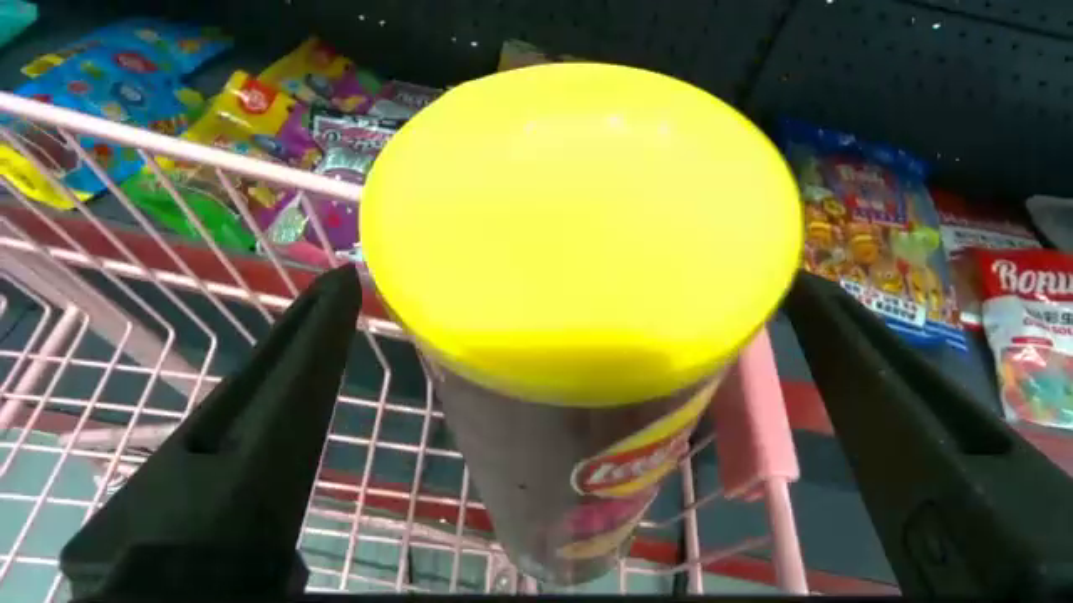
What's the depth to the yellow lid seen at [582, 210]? 3.5 inches from the camera.
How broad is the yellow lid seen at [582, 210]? Around 2.8 inches, I'd say.
